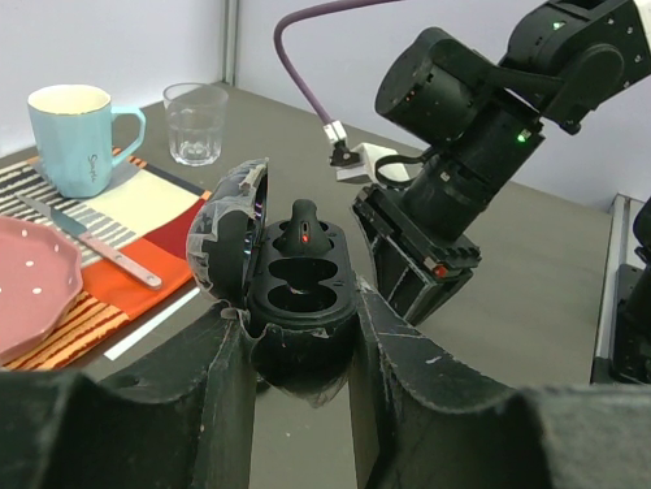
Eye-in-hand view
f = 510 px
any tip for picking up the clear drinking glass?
Grip gently, it's likely fragile
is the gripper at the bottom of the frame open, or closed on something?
It's closed on the black case, holding it between its fingers.
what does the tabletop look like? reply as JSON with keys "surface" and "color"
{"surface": "table", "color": "grey"}
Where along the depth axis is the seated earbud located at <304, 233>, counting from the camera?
around 5.3in
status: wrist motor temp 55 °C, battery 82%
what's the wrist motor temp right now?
55 °C
